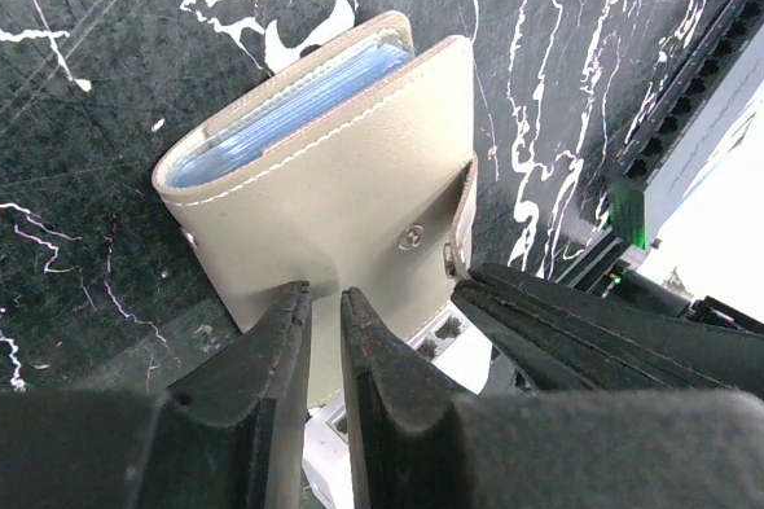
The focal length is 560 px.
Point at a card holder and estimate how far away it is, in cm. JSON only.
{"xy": [320, 196], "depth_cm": 12.7}
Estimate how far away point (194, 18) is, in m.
0.110
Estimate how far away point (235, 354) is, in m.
0.095
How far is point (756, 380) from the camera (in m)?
0.101
